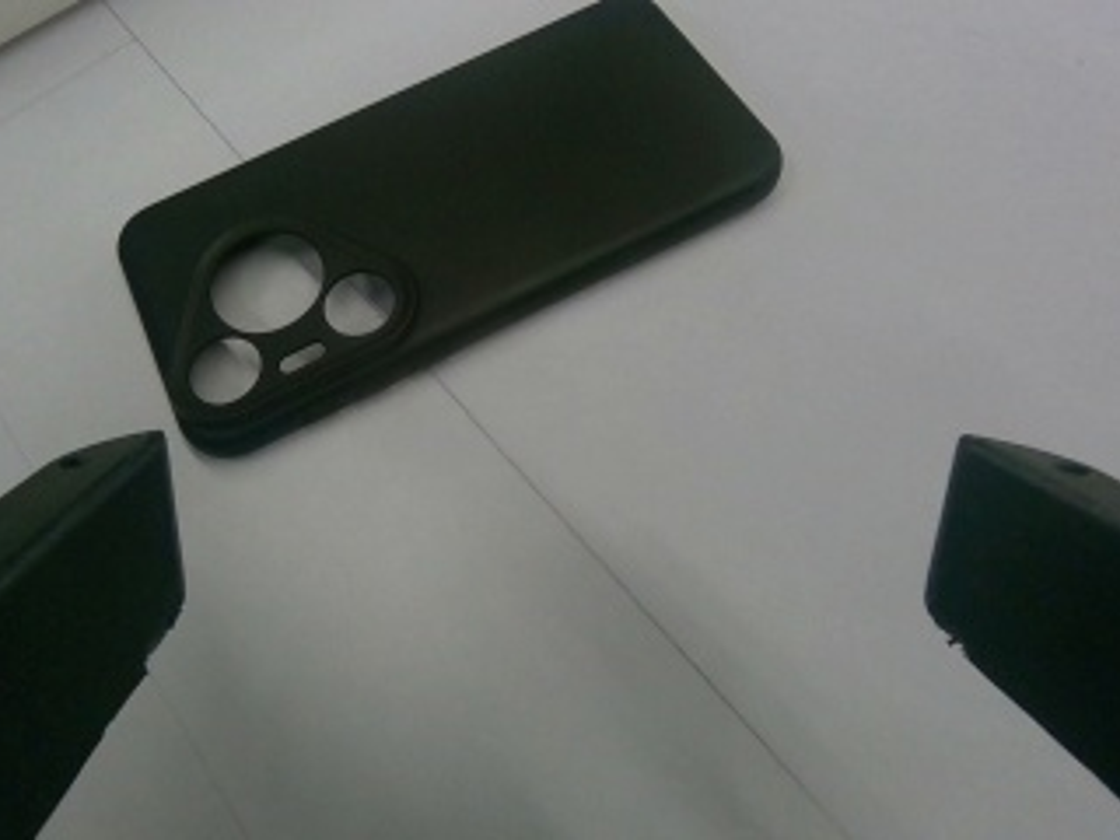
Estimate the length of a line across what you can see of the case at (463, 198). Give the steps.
True size ≈ 16.5 cm
Edge pixels: (152, 352), (717, 74)
Apparent size = sqrt((717 - 152)^2 + (352 - 74)^2) = 630 px
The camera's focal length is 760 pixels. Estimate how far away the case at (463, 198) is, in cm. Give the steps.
Depth = focal length * true size / apparent size = 760 * 16.5 / 630 = 19.9 cm
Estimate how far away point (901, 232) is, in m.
0.191
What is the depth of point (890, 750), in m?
0.149
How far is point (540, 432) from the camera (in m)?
0.180
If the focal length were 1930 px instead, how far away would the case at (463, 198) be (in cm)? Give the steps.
Depth = focal length * true size / apparent size = 1930 * 16.5 / 630 = 50.5 cm
